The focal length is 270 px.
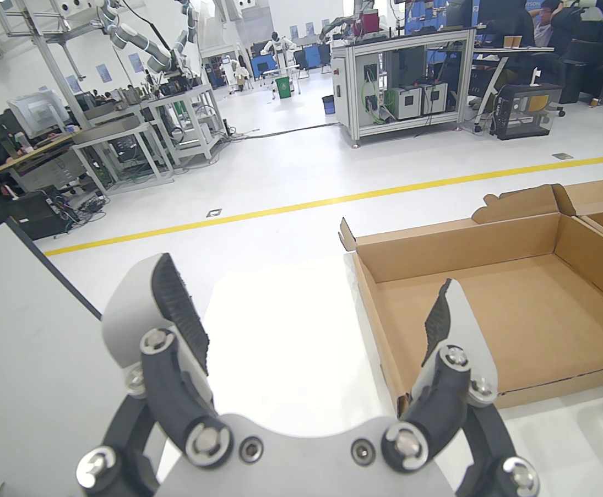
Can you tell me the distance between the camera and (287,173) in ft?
9.05

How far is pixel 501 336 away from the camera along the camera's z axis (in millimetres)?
296

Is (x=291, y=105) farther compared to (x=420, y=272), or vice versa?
(x=291, y=105)

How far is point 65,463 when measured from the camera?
1.255 ft

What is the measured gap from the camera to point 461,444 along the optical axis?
22.1cm

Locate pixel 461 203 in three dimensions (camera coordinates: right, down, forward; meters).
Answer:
(1.100, -0.312, 1.789)

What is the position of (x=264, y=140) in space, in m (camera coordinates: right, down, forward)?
(-0.534, -1.546, 3.864)

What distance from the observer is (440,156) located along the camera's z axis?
94.85 inches

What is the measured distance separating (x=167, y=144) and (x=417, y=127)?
10.034 ft

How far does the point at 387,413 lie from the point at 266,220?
1877 mm

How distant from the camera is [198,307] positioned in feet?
4.72

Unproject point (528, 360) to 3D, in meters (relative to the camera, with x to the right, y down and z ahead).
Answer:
(0.252, 0.123, 0.266)

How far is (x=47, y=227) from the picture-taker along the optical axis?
8.536 ft

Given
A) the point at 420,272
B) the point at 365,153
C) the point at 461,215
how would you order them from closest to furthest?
1. the point at 420,272
2. the point at 461,215
3. the point at 365,153

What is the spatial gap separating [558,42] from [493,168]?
177.6 cm

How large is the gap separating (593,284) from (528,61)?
3310 millimetres

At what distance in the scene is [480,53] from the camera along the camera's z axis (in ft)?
8.05

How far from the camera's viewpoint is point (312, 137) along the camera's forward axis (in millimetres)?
3517

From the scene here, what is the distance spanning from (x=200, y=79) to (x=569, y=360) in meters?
4.76

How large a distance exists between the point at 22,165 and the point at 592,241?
431.5 centimetres

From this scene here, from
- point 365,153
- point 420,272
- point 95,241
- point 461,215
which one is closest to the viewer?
point 420,272

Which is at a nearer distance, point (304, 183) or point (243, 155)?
point (304, 183)

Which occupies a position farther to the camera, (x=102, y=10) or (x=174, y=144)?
(x=174, y=144)
